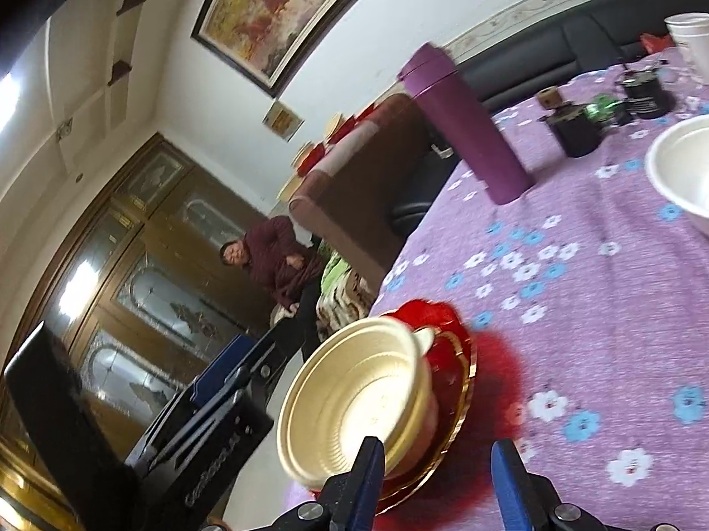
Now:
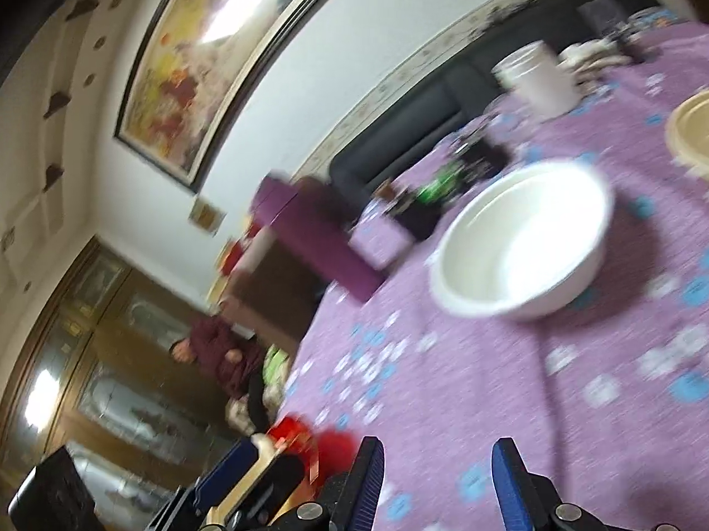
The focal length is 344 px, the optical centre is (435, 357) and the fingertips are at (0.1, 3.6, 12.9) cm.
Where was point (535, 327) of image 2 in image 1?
out of view
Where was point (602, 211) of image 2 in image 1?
out of view
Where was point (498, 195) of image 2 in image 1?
[704, 127]
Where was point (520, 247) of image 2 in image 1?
out of view
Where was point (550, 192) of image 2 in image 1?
out of view
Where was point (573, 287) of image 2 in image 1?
out of view
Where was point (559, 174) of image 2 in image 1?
out of view
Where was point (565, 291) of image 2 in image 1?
out of view
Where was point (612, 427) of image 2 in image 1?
out of view
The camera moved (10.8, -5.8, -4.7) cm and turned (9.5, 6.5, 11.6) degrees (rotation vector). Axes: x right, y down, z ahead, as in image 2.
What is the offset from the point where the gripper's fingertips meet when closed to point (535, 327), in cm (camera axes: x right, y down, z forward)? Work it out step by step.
In image 1: out of view, so can't triangulate
Estimated depth: about 24.3 cm
Right of the camera: about 7.3 cm
Down from the camera: about -2.2 cm
Offset = (right, down, depth) - fingertips = (7.3, -2.2, 24.3) - (0.1, 3.6, 12.9) = (7.2, -5.8, 11.4) cm
Between the fingers? no
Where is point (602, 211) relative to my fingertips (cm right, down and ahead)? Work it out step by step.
In image 1: out of view, so can't triangulate
Estimated depth: about 17.9 cm
Right of the camera: about 10.2 cm
Down from the camera: about -9.0 cm
Offset = (right, down, depth) - fingertips = (10.2, -9.0, 17.9) - (0.1, 3.6, 12.9) = (10.1, -12.6, 5.0) cm
Between the fingers? no
